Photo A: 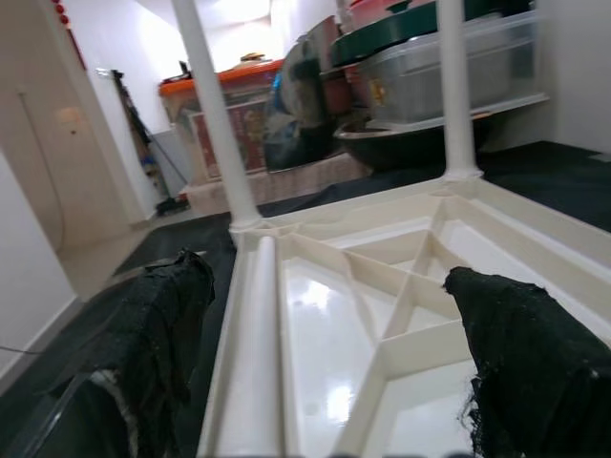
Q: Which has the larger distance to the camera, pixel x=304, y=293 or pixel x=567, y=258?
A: pixel x=304, y=293
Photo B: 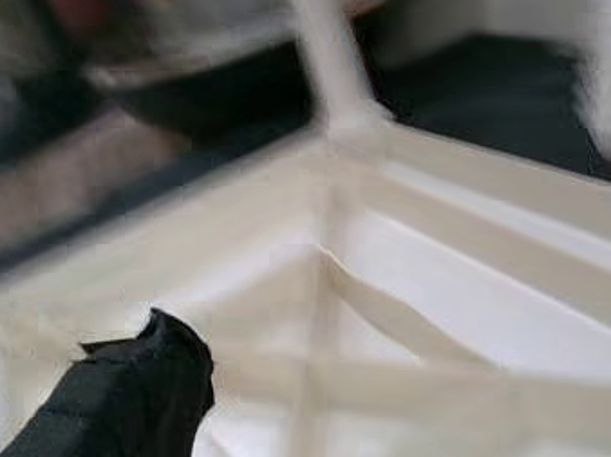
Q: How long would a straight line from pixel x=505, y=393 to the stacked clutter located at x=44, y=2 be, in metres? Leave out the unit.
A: 0.935
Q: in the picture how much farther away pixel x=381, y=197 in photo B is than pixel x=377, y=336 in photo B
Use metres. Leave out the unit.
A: 0.134
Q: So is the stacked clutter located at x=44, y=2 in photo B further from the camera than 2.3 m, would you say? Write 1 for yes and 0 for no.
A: 0
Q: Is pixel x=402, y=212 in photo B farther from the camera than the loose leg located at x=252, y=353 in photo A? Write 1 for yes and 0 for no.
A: 1
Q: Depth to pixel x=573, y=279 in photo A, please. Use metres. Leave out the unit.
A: 0.318
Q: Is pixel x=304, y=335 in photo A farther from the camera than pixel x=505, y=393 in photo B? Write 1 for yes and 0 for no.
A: 1
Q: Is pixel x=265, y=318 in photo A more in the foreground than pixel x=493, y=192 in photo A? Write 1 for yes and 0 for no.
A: 1
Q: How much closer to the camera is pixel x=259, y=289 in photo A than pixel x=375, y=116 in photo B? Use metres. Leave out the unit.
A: 0.145
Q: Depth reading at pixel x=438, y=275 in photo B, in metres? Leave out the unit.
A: 0.376
